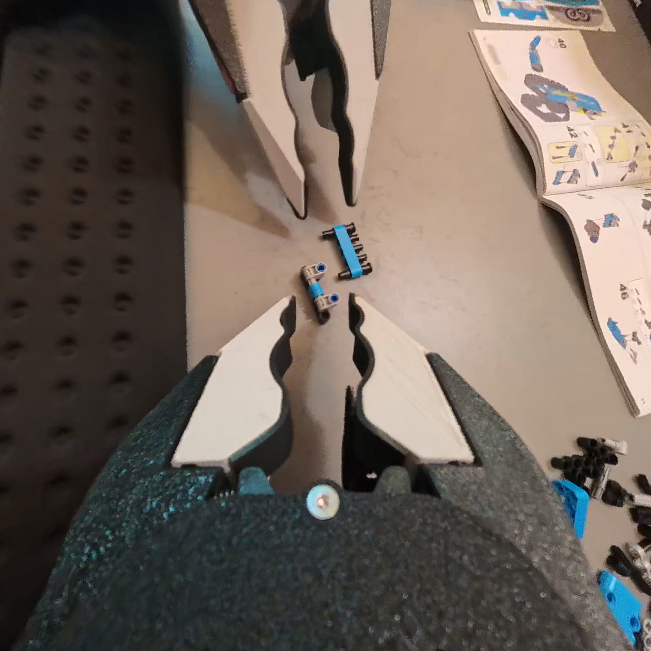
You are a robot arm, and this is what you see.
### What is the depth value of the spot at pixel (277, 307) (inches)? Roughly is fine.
Roughly 5 in.

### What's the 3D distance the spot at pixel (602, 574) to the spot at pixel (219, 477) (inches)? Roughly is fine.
Roughly 10 in.

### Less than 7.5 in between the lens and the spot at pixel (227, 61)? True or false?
True.

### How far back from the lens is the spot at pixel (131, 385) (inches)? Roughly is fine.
Roughly 6 in.

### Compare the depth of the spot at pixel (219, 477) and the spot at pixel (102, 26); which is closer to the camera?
The spot at pixel (219, 477).

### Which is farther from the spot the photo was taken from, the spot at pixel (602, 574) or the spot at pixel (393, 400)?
The spot at pixel (602, 574).

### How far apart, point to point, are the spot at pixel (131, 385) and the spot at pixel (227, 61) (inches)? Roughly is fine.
Roughly 6 in.

